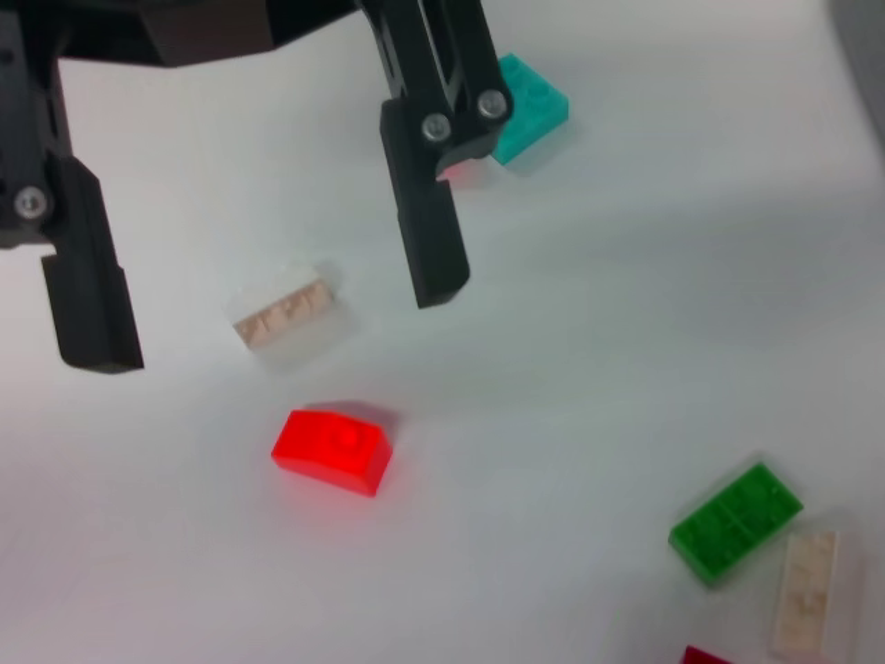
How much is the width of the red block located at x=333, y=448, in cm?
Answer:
approx. 1.9 cm
